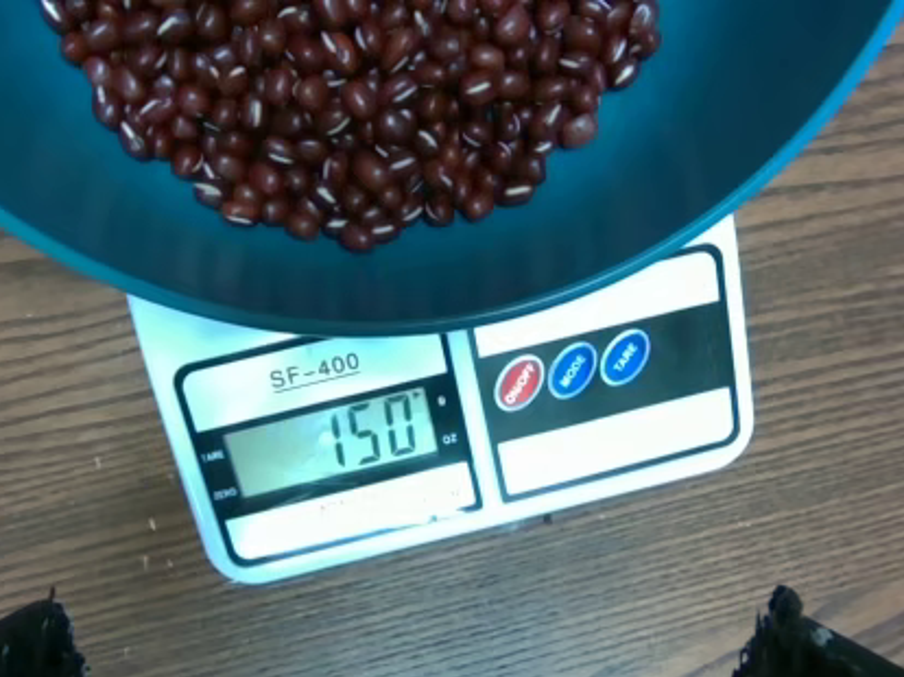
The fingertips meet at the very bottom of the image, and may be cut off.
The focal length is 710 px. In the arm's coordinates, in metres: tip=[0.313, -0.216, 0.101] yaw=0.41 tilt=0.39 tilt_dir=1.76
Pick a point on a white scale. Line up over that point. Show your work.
White scale: pixel (367, 446)
Going straight down, the gripper lands at: (391, 494)
Error right in the picture ≈ -0.006 m
Error up in the picture ≈ 0.014 m
Picture right, in the arm's axes = (cos(yaw), sin(yaw)) = (cos(0.41), sin(0.41)) = (0.917, 0.399)
Picture up, in the arm's axes = (-sin(yaw), cos(yaw)) = (-0.399, 0.917)
Move = error right × picture right + error up × picture up = -0.006 × (0.917, 0.399) + 0.014 × (-0.399, 0.917) = (-0.011, 0.010) m
Target = tip + move = (0.313, -0.216) + (-0.011, 0.010) = (0.302, -0.206) m
Length of the move = √((-0.011)² + 0.010²) = 0.015 m
Already lined up (within 0.02 m)? 0.015 < 0.02, so yes
